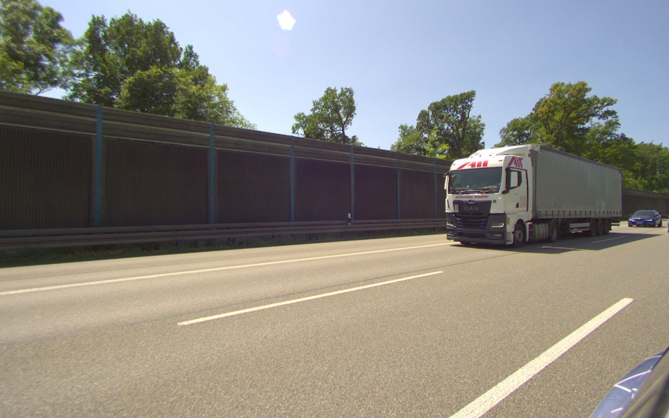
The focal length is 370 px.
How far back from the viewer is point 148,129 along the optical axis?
13.6 metres

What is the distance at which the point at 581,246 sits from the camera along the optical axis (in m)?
14.0

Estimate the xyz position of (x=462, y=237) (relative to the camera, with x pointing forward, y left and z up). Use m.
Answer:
(14.49, -5.02, -1.07)

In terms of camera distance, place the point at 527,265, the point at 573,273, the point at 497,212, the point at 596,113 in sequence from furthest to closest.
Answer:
the point at 596,113 → the point at 497,212 → the point at 527,265 → the point at 573,273

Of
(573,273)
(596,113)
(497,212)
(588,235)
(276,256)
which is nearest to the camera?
(573,273)

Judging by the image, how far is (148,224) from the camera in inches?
528

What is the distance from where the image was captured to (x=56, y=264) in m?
9.60

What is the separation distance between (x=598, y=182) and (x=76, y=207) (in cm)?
2411

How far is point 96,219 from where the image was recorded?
1239cm

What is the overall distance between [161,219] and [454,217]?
1133cm

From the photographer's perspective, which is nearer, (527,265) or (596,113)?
(527,265)

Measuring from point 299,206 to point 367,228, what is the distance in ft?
12.2

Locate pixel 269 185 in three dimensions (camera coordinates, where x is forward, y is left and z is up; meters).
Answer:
(16.85, 2.99, 1.05)

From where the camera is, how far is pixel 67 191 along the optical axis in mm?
11823

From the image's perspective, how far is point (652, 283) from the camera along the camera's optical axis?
7185 millimetres

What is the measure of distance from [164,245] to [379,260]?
7.71 m

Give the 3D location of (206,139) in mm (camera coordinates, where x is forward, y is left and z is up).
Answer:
(15045, 5274, 2759)

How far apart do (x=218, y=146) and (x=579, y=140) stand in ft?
225

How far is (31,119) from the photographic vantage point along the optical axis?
11.3 metres

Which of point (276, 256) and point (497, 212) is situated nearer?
point (276, 256)

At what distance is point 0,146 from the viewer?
10.8m

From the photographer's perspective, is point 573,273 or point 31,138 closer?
point 573,273

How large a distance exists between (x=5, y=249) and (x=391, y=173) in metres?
18.0
